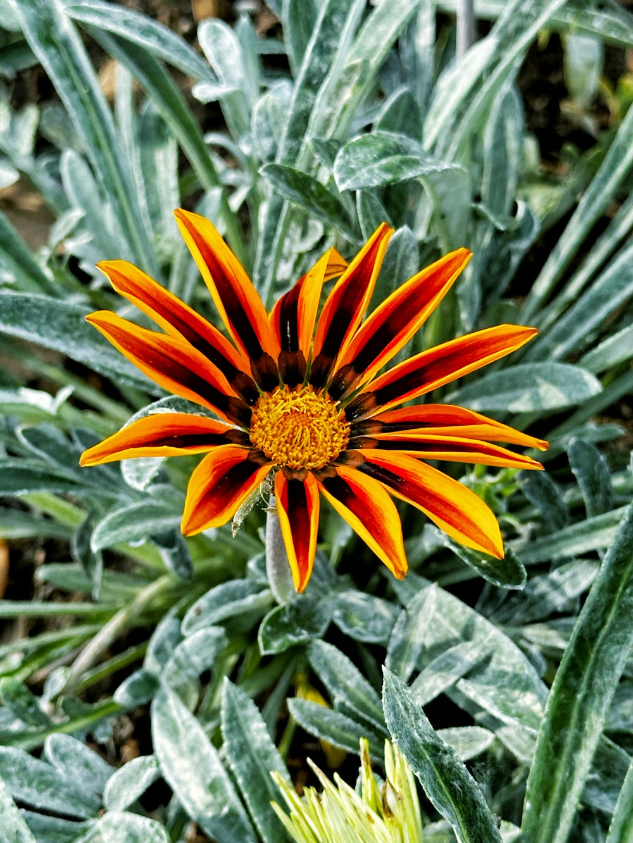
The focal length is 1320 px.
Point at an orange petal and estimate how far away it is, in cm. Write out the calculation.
Location: (445, 449)
Opposite edges: (351, 439), (542, 466)
Size in the image = √((542 − 351)² + (466 − 439)²) = 193 px
Physical size ≈ 3.0 cm
Depth = focal length × physical size ÷ size in the image = 1320 × 3.0 ÷ 193 = 20.5 cm
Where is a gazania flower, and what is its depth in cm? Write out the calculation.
Location: (314, 399)
Opposite edges: (88, 318), (540, 466)
Size in the image = √((540 − 88)² + (466 − 318)²) = 476 px
Physical size ≈ 7.8 cm
Depth = focal length × physical size ÷ size in the image = 1320 × 7.8 ÷ 476 = 21.6 cm
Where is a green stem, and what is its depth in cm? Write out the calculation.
Location: (113, 630)
Opposite edges: (59, 692), (167, 575)
Size in the image = √((167 − 59)² + (692 − 575)²) = 159 px
Physical size ≈ 3.4 cm
Depth = focal length × physical size ÷ size in the image = 1320 × 3.4 ÷ 159 = 28.2 cm
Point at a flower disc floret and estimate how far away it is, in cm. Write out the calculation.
Location: (299, 427)
Opposite edges: (252, 415), (347, 440)
Size in the image = √((347 − 252)² + (440 − 415)²) = 98 px
Physical size ≈ 1.7 cm
Depth = focal length × physical size ÷ size in the image = 1320 × 1.7 ÷ 98 = 22.9 cm
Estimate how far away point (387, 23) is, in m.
0.270
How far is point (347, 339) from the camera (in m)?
0.226
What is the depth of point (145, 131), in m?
0.339
